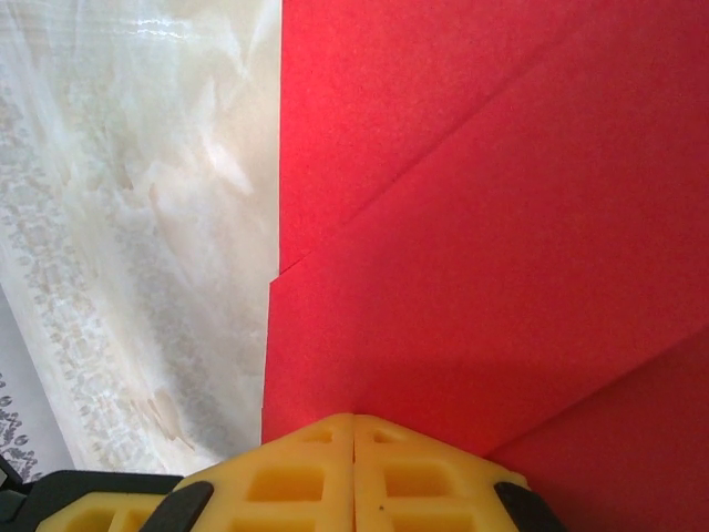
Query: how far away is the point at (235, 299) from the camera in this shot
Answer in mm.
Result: 116
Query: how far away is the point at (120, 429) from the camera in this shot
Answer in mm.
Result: 284
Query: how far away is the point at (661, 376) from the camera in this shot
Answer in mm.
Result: 51
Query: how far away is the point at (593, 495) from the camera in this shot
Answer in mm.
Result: 61
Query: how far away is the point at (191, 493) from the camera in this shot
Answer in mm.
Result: 61
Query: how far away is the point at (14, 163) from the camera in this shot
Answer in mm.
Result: 265
